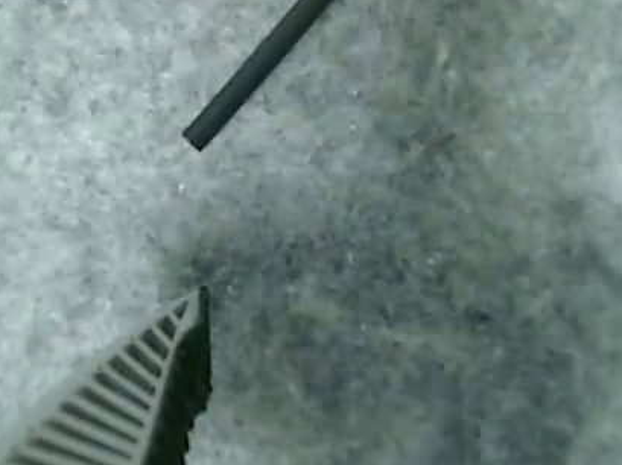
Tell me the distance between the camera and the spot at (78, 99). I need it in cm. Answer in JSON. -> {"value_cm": 12.2}
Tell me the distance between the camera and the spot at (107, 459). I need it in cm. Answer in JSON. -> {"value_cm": 8.6}
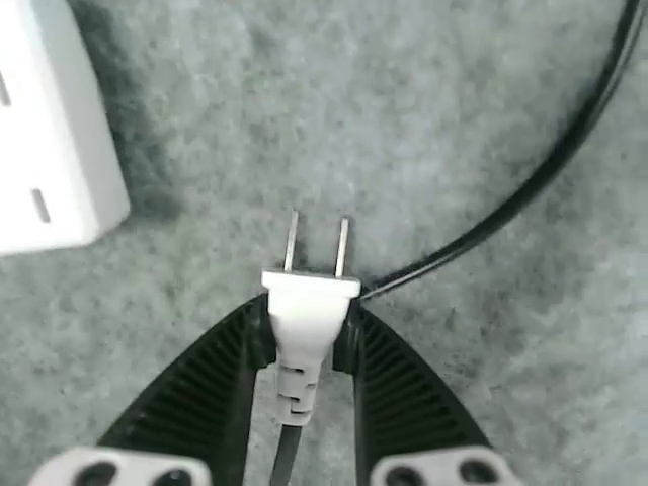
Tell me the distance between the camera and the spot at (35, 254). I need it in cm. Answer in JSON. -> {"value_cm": 11.5}
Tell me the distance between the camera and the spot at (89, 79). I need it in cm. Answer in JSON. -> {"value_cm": 9.1}
